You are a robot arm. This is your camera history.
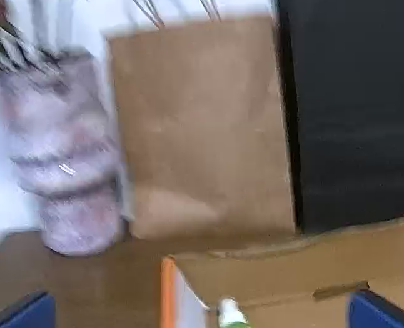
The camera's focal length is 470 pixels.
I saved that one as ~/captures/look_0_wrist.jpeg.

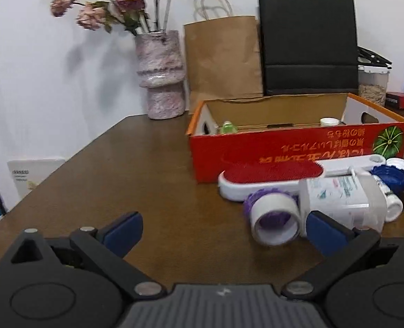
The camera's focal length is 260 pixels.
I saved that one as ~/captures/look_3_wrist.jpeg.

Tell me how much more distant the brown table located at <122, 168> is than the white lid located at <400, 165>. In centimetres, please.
14.8 centimeters
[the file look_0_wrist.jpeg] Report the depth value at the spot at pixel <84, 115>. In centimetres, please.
52.2 centimeters
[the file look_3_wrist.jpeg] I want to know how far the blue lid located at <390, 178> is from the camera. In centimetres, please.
25.7 centimeters
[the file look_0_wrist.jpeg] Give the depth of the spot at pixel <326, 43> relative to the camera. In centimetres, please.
48.3 centimeters
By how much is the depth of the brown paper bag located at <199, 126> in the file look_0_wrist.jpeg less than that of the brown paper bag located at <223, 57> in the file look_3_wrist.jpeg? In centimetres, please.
9.2 centimeters
